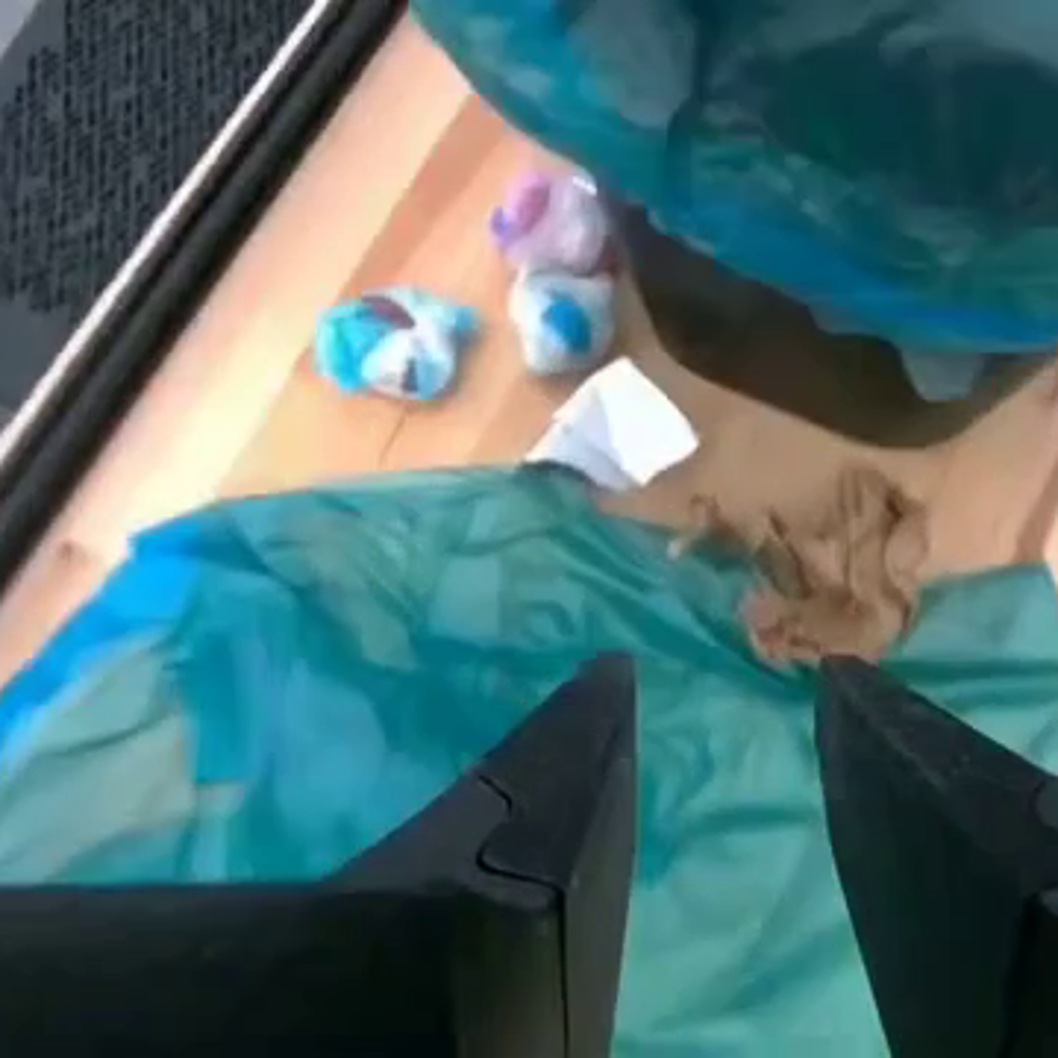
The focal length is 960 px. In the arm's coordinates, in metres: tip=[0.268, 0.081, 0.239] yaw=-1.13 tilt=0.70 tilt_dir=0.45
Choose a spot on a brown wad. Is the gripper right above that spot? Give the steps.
Brown wad: pixel (836, 574)
Going straight down, the gripper lands at: (690, 824)
Gap right in the image ~ 0.054 m
Gap up in the image ~ 0.085 m
Image right, in the arm's axes = (cos(yaw), sin(yaw)) = (cos(-1.13), sin(-1.13)) = (0.427, -0.904)
Image up, in the arm's axes = (-sin(yaw), cos(yaw)) = (0.904, 0.427)
Move = gap right * image right + gap up * image up = 0.054 * (0.427, -0.904) + 0.085 * (0.904, 0.427) = (0.100, -0.013) m
Goal = tip + move = (0.268, 0.081) + (0.100, -0.013) = (0.368, 0.068) m
Length of the move = sqrt(0.100**2 + (-0.013)**2) = 0.101 m
Lined up (within 0.02 m)? 0.101 >= 0.02, so no
